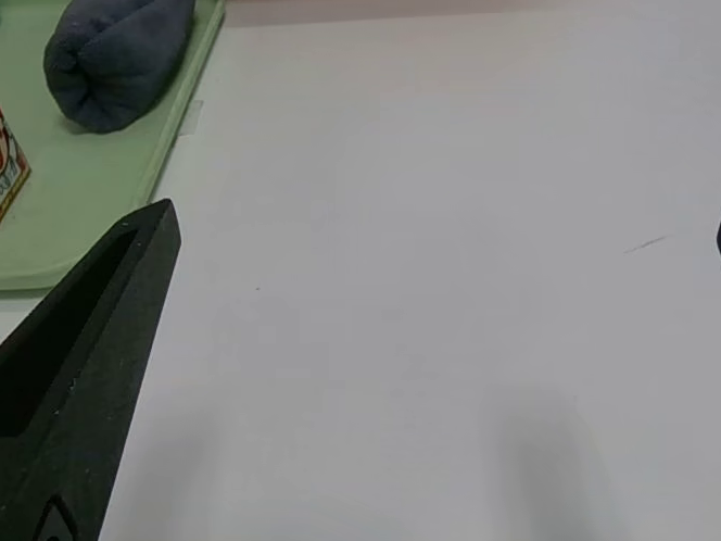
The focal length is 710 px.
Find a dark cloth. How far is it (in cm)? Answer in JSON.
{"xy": [116, 45], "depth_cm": 30.8}
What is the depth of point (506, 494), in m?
0.192
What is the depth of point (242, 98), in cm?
34.3
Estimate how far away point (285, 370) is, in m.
0.225
